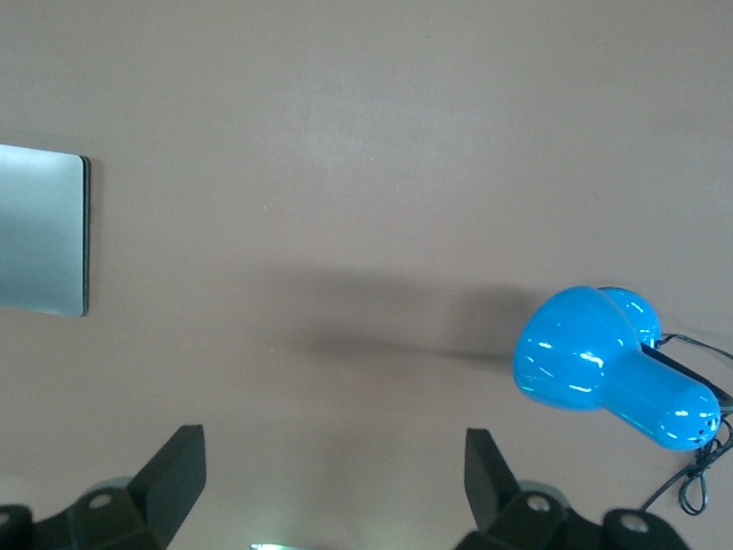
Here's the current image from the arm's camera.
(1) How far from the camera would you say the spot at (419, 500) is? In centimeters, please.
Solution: 64.5cm or so.
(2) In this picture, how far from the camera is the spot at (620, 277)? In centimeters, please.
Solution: I'd say 57.6cm.
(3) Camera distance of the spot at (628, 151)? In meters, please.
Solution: It's 0.545m away.
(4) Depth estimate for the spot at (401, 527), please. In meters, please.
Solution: 0.655m or so.
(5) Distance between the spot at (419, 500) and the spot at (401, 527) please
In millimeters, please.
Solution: Around 54mm, point to point.
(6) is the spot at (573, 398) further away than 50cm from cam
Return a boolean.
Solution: False
